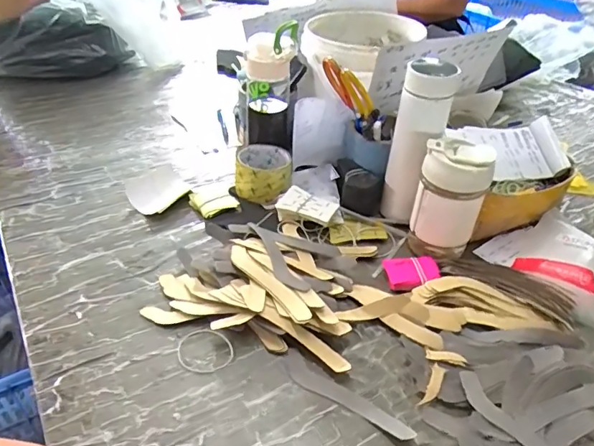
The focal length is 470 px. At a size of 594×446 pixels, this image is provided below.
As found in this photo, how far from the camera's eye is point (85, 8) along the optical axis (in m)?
1.155

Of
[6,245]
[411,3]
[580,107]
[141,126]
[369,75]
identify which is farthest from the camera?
[411,3]

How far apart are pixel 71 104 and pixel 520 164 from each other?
2.914 ft

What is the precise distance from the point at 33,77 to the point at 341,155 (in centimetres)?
84.4

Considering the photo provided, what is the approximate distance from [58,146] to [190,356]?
56.6 centimetres

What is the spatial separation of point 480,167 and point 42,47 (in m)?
0.979

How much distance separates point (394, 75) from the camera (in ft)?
2.414

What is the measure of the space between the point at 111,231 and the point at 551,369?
574 mm

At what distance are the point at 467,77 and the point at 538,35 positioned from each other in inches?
13.92

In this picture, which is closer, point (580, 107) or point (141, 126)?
point (141, 126)

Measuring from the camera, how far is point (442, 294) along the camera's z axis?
573 millimetres

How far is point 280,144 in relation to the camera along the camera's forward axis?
0.757 meters

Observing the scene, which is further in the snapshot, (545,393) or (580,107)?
(580,107)

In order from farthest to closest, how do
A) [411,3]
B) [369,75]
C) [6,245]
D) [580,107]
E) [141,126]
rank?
[411,3], [580,107], [141,126], [369,75], [6,245]

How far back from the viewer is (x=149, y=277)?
0.602 m

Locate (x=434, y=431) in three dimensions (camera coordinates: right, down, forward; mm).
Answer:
(131, 199, 457)

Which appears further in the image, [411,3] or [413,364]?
[411,3]

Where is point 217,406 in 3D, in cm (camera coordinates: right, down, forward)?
(-7.9, 18.1, 46.3)

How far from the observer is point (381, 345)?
1.748 ft

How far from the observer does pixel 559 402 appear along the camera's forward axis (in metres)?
0.473

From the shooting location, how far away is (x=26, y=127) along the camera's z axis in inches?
35.88

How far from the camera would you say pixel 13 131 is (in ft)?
2.980

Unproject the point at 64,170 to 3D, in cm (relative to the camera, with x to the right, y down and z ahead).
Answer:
(-40.1, -9.0, 80.0)
